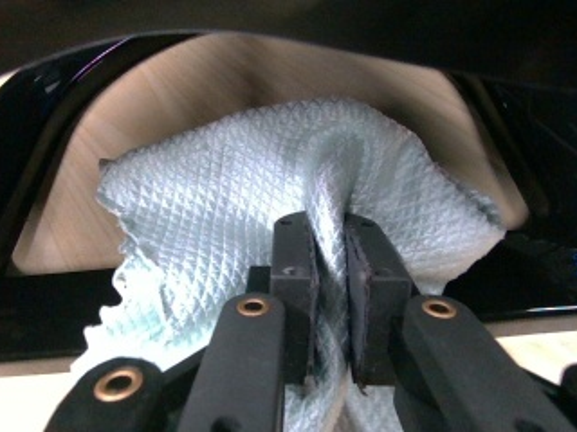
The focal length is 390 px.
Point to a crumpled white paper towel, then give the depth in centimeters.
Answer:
(264,207), 10.1 centimeters

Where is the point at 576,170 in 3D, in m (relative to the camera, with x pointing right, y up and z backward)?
(0.107, 0.017, -0.145)

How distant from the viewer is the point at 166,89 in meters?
0.20

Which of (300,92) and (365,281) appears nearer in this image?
(365,281)

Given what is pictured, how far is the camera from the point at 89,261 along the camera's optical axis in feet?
0.47

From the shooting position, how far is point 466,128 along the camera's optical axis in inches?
6.57

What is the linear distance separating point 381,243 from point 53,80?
187 millimetres

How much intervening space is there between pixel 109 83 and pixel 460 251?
0.641 feet

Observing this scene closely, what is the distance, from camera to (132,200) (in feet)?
0.35

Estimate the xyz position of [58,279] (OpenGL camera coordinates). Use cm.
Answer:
(-8.1, -2.2, -13.6)

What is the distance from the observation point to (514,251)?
124 millimetres

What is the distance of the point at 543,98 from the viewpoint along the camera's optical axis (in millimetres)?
166

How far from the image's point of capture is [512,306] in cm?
9.9

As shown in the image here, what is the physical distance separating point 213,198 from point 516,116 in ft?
0.44

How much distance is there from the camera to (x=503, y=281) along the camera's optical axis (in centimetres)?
10.4

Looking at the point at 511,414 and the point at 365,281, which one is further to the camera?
the point at 365,281

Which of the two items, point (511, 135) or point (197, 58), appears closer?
point (511, 135)

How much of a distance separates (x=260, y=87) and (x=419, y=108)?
3.05 inches
